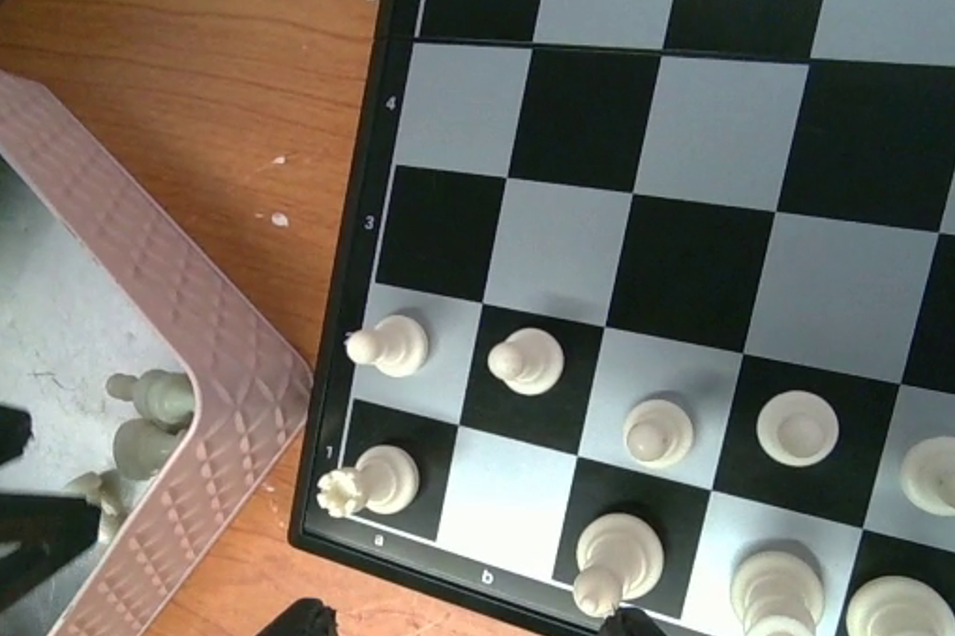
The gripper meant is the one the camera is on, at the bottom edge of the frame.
Give the lateral move that would center the gripper on the board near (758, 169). Use cm.
Answer: Right 6.2 centimetres.
in gripper frame, up/down to the board in cm?
Answer: Up 4.0 centimetres.
How far is the board beyond where the jaws currently end, along the gripper axis in cm?
Answer: Approximately 9.5 centimetres.
